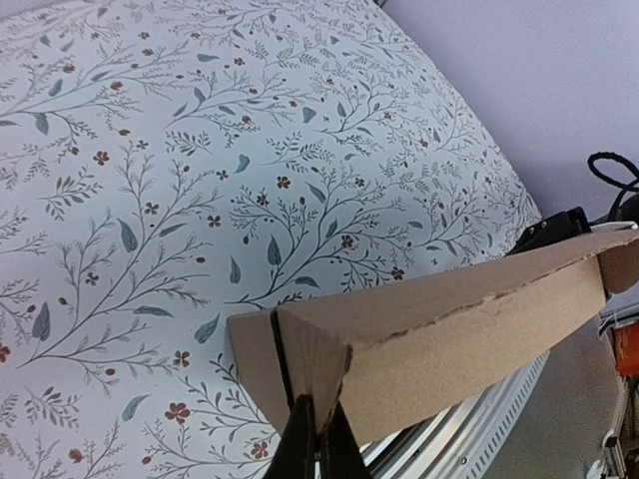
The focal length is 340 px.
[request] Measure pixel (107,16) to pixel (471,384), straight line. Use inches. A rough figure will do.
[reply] 23 inches
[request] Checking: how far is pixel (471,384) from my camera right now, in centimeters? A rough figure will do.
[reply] 14 centimeters
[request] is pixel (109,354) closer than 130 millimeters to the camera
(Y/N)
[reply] N
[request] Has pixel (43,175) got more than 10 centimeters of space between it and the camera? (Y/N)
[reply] Y
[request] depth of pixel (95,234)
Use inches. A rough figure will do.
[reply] 10 inches
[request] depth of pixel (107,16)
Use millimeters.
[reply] 356 millimeters
